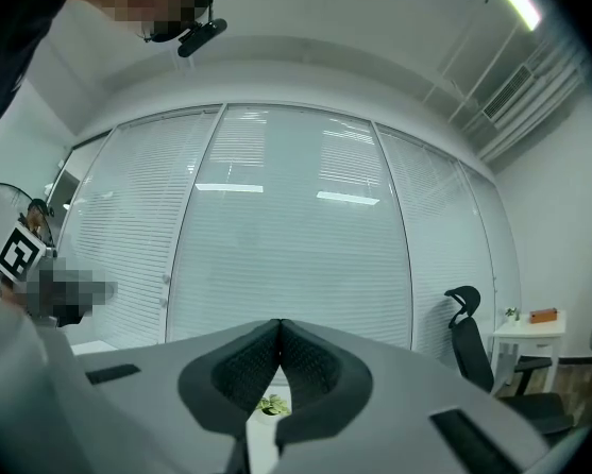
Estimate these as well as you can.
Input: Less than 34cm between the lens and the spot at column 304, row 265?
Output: no
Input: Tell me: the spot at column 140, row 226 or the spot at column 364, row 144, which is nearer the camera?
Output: the spot at column 140, row 226
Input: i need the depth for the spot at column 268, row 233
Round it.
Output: roughly 66cm
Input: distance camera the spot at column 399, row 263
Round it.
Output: roughly 70cm
